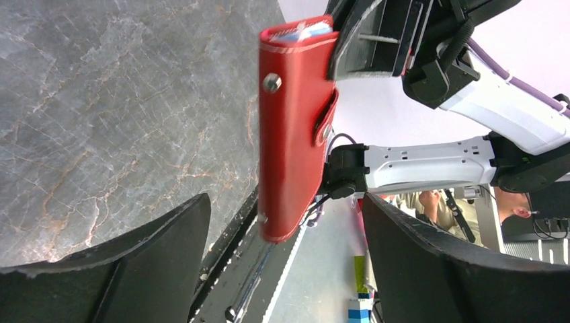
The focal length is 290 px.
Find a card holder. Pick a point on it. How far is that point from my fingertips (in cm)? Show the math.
Where the fingertips would meet: pixel (285, 198), depth ≈ 14.9 cm
Card holder: pixel (298, 92), depth ≈ 12.3 cm
Forward = object depth - fingertip depth = 12.3 - 14.9 = -2.6 cm
Right of the fingertips ≈ 0.6 cm
Down from the fingertips ≈ -4.8 cm
Straight-line distance = √(forward² + right² + down²) = √((-2.6)² + 0.6² + (-4.8)²) = 5.5 cm
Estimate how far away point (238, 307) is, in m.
0.389
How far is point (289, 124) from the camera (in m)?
0.127
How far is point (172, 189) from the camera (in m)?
0.333
